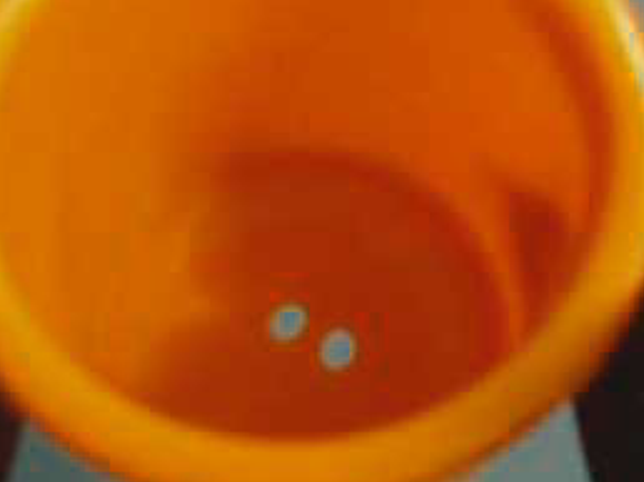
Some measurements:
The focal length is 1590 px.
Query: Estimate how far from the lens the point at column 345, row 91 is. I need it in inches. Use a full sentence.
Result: From the lens, the point at column 345, row 91 is about 6.1in away.
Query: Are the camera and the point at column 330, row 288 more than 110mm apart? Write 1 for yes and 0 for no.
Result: 1
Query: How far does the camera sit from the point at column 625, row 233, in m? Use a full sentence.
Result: The point at column 625, row 233 is at a depth of 0.115m.
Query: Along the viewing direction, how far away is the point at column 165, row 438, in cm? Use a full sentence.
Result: Seen from the camera, the point at column 165, row 438 lies at a depth of 10.8cm.
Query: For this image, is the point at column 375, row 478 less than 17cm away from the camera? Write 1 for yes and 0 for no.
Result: 1
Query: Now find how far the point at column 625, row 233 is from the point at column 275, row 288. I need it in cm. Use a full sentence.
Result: The real-world distance between the point at column 275, row 288 and the point at column 625, row 233 is approximately 5.7cm.
